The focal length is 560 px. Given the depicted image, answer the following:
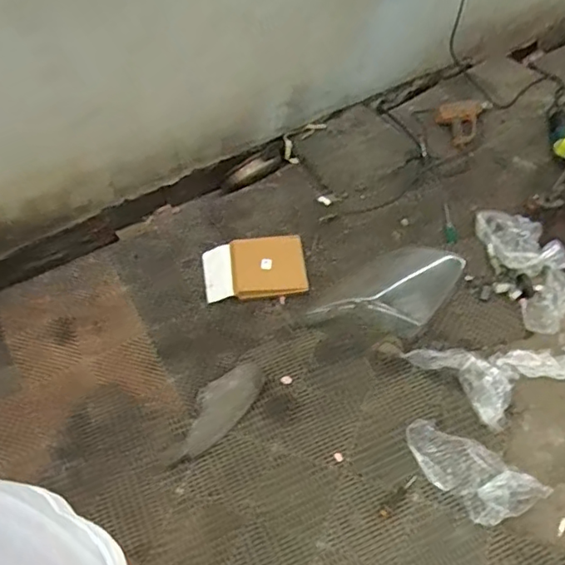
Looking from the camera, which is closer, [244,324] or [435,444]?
[435,444]

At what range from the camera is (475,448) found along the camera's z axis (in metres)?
1.523

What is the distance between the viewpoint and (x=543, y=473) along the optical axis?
1.499 meters

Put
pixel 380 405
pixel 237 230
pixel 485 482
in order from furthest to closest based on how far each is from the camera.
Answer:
pixel 237 230 → pixel 380 405 → pixel 485 482

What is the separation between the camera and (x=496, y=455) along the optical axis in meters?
1.521

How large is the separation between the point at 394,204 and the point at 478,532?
1.153 meters

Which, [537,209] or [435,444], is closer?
[435,444]

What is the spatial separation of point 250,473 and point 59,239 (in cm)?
114.0

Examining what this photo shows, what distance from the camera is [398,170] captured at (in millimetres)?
2180

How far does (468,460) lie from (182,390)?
83.9 centimetres

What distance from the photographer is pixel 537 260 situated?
184.0cm

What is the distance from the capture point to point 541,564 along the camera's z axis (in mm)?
1364

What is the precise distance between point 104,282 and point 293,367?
0.721 meters

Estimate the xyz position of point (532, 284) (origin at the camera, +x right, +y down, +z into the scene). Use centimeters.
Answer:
(80.7, 0.7, 180.0)

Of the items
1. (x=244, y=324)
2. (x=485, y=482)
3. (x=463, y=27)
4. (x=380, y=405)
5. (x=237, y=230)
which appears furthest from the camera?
(x=463, y=27)

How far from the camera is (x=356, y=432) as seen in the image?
5.127 ft

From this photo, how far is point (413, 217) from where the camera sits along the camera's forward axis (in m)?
2.035

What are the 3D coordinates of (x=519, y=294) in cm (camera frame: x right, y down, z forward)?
(76.3, 4.2, 179.6)

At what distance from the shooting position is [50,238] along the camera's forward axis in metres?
2.027

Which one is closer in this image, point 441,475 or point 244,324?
point 441,475

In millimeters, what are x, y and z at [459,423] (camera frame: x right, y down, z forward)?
(505, 404, 1567)

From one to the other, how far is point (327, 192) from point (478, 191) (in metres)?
0.557

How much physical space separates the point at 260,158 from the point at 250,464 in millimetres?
1182
